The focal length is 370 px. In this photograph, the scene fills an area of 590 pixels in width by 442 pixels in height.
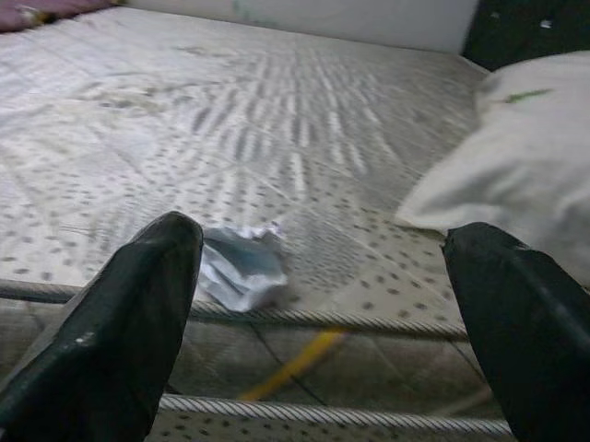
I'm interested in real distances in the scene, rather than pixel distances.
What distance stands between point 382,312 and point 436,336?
0.131 ft

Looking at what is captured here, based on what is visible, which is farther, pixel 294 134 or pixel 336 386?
pixel 294 134

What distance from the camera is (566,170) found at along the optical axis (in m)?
0.30

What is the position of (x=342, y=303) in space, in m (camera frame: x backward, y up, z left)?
(-0.275, -0.062, -0.035)

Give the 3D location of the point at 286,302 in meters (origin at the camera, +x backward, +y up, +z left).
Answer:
(-0.269, -0.060, 0.006)

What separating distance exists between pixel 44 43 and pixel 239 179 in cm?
66.8

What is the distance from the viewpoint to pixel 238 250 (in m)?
0.25

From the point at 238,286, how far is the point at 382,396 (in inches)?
5.12

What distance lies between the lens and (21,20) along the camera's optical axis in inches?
33.66

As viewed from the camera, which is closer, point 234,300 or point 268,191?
point 234,300

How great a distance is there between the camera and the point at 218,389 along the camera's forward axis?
0.26 meters

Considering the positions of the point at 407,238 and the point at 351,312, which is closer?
the point at 351,312

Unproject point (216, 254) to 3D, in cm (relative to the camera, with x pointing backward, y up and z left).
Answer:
(-24.9, -2.4, 5.2)

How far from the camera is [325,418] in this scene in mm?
269

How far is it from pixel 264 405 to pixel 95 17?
122.0 cm

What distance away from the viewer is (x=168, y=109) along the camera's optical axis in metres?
0.56

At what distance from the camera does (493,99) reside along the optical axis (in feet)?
1.45

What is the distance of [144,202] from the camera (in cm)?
34.9

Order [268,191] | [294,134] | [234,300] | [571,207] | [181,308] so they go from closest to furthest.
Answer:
[181,308] → [234,300] → [571,207] → [268,191] → [294,134]

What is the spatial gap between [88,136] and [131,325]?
1.513 ft

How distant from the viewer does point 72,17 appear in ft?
3.38

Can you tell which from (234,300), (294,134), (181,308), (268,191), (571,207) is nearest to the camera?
(181,308)

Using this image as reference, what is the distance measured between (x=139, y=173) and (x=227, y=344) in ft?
0.73
